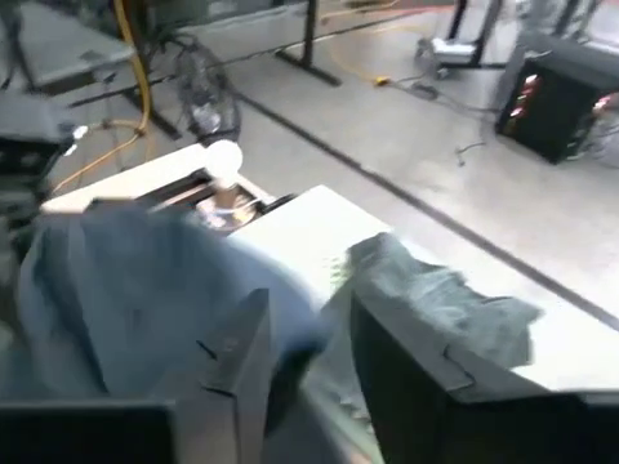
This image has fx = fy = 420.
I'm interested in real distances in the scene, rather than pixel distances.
Judging from the image, how far is the spot at (537, 271) from the spot at (557, 254)? Answer in a sentence.
The 3D distance between the spot at (537, 271) and the spot at (557, 254) comes to 0.19 meters.
Which lies at a shorter distance from the camera: the spot at (21, 218) or the spot at (556, 32)? Answer in a sentence.
From the camera's viewpoint, the closer of the spot at (21, 218) and the spot at (556, 32) is the spot at (21, 218).
How far from the camera would you say the spot at (597, 25) is? Answer in a sentence.
The camera sees the spot at (597, 25) at a depth of 2.75 meters.
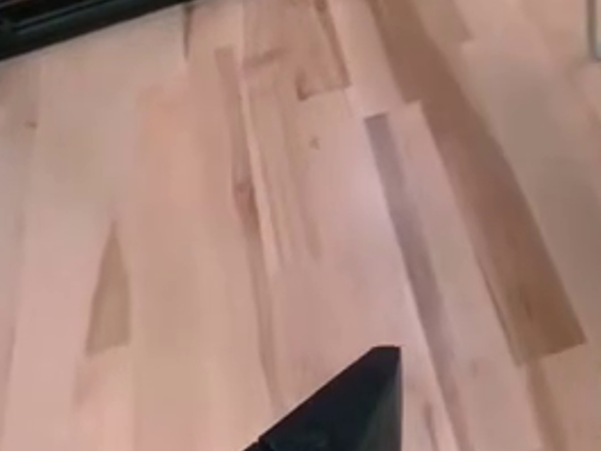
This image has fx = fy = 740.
Judging from the image, how far is the spot at (588, 350) from the spot at (302, 327)? Answer in a sentence.
The 3D distance between the spot at (588, 350) and the spot at (302, 327) comes to 0.17 meters.
Which lies at a shorter distance from the camera: the spot at (588, 350) or the spot at (39, 57)? Answer in a sentence.
From the camera's viewpoint, the closer of the spot at (588, 350) and the spot at (39, 57) is the spot at (588, 350).
How far from the camera would you say the spot at (538, 166) is? Answer in a sentence.
The camera sees the spot at (538, 166) at a depth of 0.48 meters.
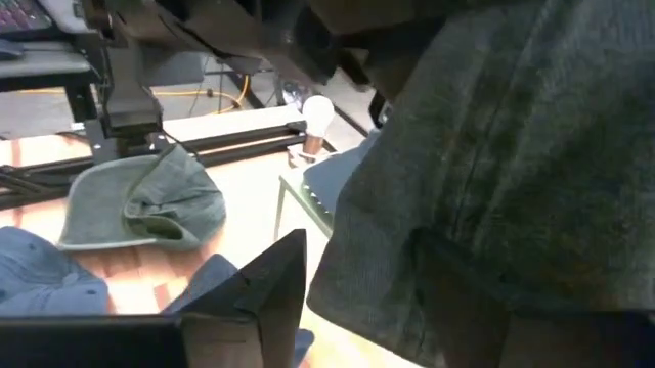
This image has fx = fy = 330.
Judging from the image, how far is the spot at (344, 332) from the spot at (400, 54)? Answer in a sentence.
The 3D distance between the spot at (344, 332) and the spot at (400, 54) comes to 0.42 meters.
Which lies at a shorter distance from the camera: the spot at (250, 217) or the spot at (304, 47)? Answer in a sentence.
From the camera's viewpoint, the closer of the spot at (250, 217) and the spot at (304, 47) is the spot at (304, 47).
How far from the camera would you say the spot at (185, 19) is? Answer in a sentence.
The camera sees the spot at (185, 19) at a depth of 0.12 meters.
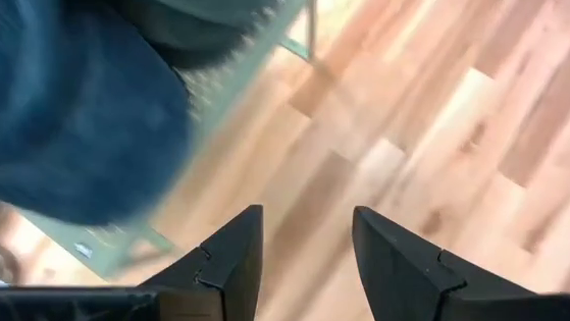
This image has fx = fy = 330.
Judging from the image, how far is the denim hat at (60, 103) from the spot at (126, 58)? Answer in a sentence.
The 3D distance between the denim hat at (60, 103) and the spot at (126, 58) comes to 0.05 meters.
Which lies at a shorter distance from the camera: the spot at (3, 110) or the spot at (434, 156)? Answer in a sentence.
From the camera's viewpoint, the closer of the spot at (3, 110) and the spot at (434, 156) is the spot at (3, 110).
How far from the camera would you say the denim hat at (60, 103) is? Answer in a sentence.
The camera sees the denim hat at (60, 103) at a depth of 0.21 meters.
